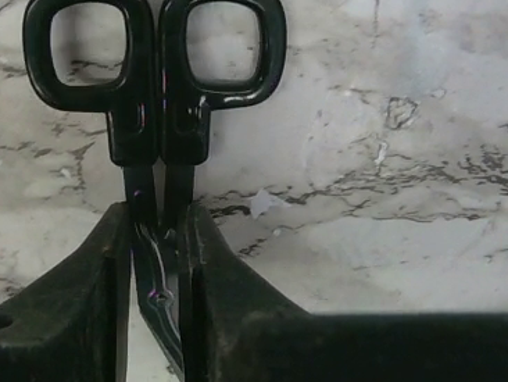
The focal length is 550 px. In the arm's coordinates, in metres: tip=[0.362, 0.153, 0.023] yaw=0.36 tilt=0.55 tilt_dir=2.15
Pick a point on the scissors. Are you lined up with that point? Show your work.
Scissors: pixel (157, 106)
Spot straight below the gripper: (158, 211)
Offset right in the picture ~ 0.000 m
Offset up in the picture ~ 0.030 m
Picture right, in the arm's axes = (cos(yaw), sin(yaw)) = (cos(0.36), sin(0.36)) = (0.936, 0.352)
Picture up, in the arm's axes = (-sin(yaw), cos(yaw)) = (-0.352, 0.936)
Move = offset right * picture right + offset up * picture up = 0.000 * (0.936, 0.352) + 0.030 * (-0.352, 0.936) = (-0.011, 0.028) m
Target = tip + move = (0.362, 0.153) + (-0.011, 0.028) = (0.351, 0.181) m
Distance to move = sqrt((-0.011)**2 + 0.028**2) = 0.030 m
Lined up (within 0.02 m)? 0.030 >= 0.02, so no
